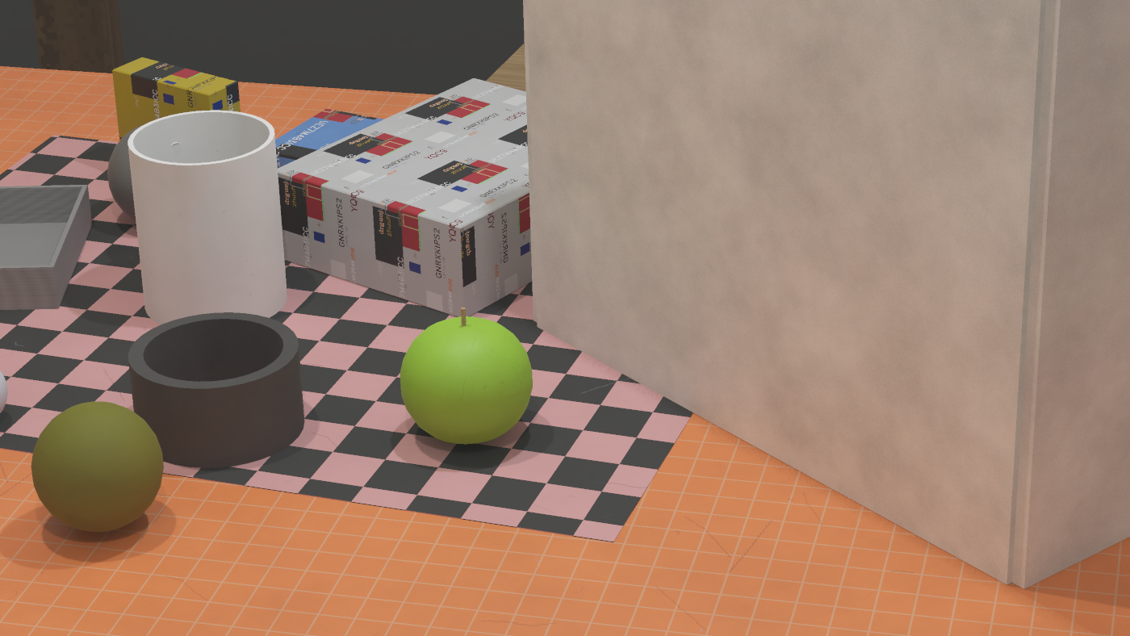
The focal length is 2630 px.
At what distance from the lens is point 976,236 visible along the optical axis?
4.044 ft

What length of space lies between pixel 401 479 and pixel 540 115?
0.766 ft

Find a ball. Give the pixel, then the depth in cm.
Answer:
[97,466], 131.5 cm

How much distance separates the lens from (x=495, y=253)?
157.5cm

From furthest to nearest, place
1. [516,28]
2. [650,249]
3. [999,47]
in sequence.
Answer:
[516,28], [650,249], [999,47]

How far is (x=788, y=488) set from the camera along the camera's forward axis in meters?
1.378

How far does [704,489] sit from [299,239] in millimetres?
374

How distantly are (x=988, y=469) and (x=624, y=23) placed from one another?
315mm

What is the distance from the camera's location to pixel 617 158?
144.3 cm

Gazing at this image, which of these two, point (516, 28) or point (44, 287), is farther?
point (516, 28)

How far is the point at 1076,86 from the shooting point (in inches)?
46.38

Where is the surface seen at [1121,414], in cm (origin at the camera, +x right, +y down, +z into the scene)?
(27.2, 4.7, 128.5)

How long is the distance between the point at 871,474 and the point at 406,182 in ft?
1.297

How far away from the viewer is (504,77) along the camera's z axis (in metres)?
2.700

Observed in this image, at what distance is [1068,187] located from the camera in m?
1.199

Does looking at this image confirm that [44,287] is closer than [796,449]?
No

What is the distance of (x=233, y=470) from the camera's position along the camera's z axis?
140.9 cm

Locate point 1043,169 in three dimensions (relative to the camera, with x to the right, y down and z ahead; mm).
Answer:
(216, -67, 1190)
